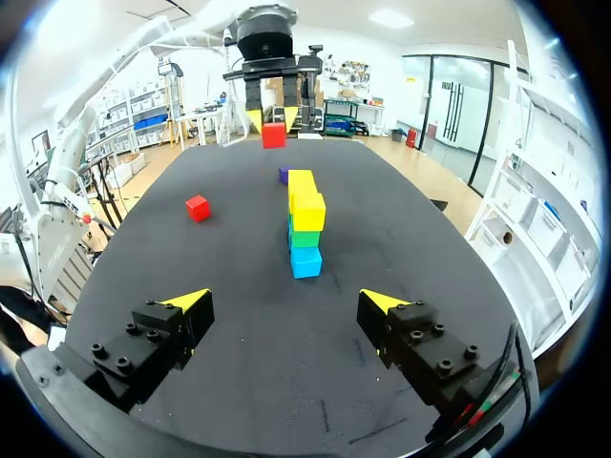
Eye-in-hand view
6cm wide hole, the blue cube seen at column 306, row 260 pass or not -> yes
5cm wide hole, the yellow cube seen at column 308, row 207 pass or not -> yes
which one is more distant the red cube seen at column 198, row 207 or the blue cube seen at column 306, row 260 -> the red cube
